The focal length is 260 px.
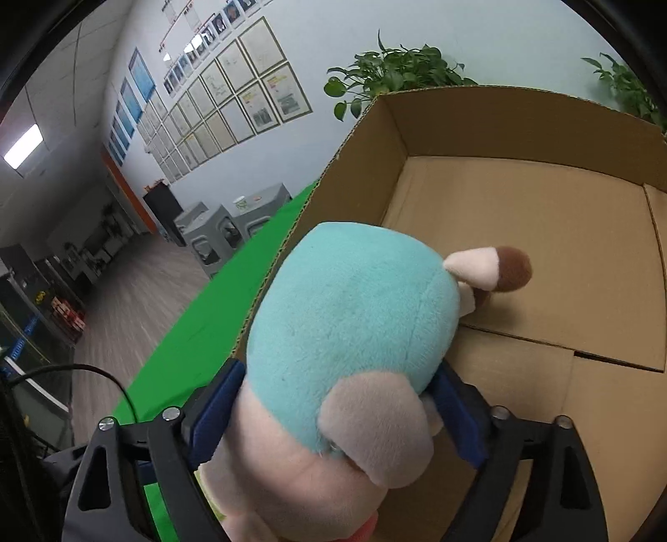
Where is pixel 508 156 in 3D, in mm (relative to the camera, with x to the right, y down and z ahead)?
(151, -117, 169)

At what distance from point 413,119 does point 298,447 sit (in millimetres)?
253

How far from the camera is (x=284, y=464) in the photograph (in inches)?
2.65

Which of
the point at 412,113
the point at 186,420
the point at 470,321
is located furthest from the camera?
the point at 412,113

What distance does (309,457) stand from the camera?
0.221 ft

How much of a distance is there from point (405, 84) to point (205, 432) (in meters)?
0.836

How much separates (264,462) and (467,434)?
0.211ft

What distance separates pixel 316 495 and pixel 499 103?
0.871 feet

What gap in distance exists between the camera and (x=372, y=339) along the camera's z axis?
7.1cm

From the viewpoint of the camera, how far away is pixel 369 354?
70 millimetres

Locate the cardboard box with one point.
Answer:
[542, 234]

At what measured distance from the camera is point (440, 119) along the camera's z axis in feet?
0.591

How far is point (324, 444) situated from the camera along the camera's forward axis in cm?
6.7

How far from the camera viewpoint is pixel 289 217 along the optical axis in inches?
16.54

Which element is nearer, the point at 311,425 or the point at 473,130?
the point at 311,425

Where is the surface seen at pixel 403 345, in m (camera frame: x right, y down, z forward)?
(0.019, 0.016, 0.072)

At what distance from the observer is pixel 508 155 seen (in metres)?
0.168

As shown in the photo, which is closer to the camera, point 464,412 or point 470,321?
point 464,412
